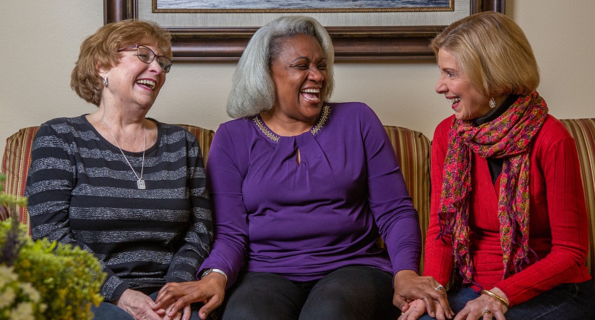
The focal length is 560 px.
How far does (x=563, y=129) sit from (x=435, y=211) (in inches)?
16.6

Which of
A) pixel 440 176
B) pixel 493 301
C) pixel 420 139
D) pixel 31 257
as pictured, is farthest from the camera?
pixel 420 139

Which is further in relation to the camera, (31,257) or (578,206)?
(578,206)

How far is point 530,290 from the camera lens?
1440 mm

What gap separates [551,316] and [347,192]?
2.13 feet

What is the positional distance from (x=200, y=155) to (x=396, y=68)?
902mm

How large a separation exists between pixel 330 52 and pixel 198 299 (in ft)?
3.03

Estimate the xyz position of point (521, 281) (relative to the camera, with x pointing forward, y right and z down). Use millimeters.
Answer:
(1437, 570, 309)

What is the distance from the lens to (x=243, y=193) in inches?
70.4

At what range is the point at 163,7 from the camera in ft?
7.20

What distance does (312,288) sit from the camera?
163 cm

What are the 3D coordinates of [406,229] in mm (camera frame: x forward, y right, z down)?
(1691, 327, 210)

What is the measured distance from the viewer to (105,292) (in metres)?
1.48

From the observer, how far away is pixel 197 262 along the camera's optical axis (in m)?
1.65

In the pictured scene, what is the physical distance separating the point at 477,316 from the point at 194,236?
2.72ft

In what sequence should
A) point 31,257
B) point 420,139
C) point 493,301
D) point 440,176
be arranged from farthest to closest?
point 420,139
point 440,176
point 493,301
point 31,257

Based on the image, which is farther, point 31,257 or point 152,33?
point 152,33

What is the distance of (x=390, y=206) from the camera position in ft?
5.72

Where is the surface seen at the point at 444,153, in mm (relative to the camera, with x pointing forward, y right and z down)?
(1730, 451, -21)

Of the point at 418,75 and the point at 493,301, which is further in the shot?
the point at 418,75

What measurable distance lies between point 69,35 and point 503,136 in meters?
1.67

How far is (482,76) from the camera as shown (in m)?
1.52

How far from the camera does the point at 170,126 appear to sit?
1847mm
